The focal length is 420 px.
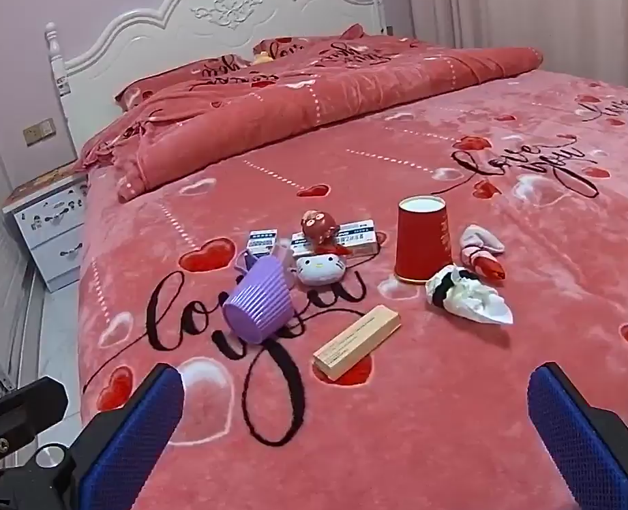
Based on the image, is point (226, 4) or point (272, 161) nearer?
point (272, 161)

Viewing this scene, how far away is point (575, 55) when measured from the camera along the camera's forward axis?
1510 mm

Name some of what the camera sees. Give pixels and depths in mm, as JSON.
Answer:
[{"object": "red cup", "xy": [421, 238], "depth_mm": 431}]

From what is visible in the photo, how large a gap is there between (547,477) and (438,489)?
3.48 inches

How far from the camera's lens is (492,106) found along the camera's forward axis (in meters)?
1.08

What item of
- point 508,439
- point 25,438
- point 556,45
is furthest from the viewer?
point 556,45

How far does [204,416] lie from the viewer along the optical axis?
342 millimetres

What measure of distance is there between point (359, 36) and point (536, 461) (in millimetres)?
2220

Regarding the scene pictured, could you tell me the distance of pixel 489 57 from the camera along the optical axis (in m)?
1.33

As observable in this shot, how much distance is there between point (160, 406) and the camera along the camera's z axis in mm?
98

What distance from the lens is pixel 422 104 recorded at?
1.20 m

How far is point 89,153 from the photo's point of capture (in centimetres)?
143.0

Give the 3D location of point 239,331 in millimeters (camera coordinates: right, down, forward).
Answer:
(-77, 78, 424)

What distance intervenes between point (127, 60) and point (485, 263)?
6.522 feet

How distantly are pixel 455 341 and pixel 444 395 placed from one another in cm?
6.3

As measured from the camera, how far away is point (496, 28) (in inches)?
71.47

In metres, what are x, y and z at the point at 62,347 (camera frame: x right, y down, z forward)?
(-0.947, 0.342, 1.349)

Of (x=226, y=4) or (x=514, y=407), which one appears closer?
(x=514, y=407)
